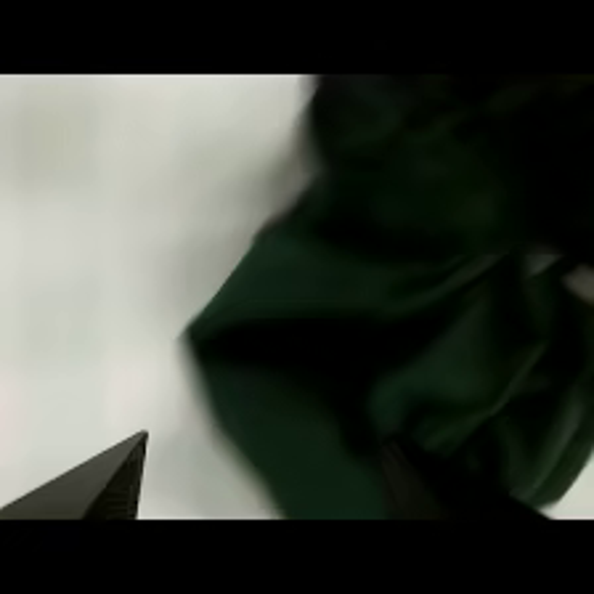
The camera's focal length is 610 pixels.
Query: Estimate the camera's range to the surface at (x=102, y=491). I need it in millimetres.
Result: 152
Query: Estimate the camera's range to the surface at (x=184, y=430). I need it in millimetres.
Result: 316
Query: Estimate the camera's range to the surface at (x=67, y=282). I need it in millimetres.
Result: 309
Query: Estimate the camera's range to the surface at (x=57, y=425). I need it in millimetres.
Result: 305
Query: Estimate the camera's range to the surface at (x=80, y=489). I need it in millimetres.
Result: 147
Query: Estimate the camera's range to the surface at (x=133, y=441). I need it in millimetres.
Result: 182
